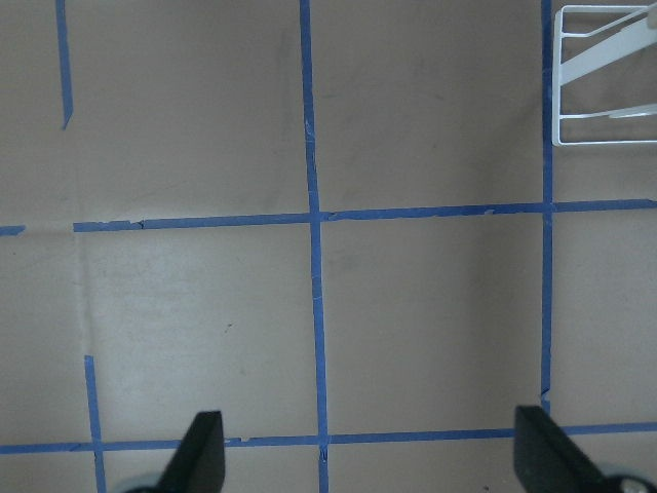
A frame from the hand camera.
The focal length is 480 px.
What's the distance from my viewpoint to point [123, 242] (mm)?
Its depth is about 497 millimetres.
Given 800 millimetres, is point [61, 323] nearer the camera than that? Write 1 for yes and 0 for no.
1
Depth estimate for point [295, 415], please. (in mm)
515 millimetres, roughly.
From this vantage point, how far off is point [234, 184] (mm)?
489 millimetres or so.
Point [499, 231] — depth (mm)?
491 millimetres from the camera.
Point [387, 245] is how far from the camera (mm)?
Looks like 494 millimetres.
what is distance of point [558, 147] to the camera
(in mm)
481 millimetres, roughly.
